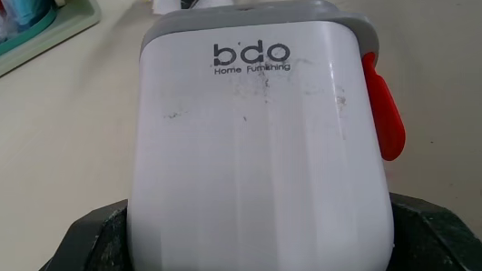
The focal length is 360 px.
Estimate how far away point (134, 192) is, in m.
0.084
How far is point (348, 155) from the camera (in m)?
0.077
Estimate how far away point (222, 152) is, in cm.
7.9
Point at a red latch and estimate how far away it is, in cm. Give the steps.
Pixel: (391, 133)
Edges: (372, 53), (396, 156)
Span in pixels = √((396 − 372)² + (156 − 53)²) = 106 px
Actual span ≈ 3.0 cm
Distance from the camera = focal length × actual span / span in pixels = 360 × 3.0 / 106 = 10.2 cm
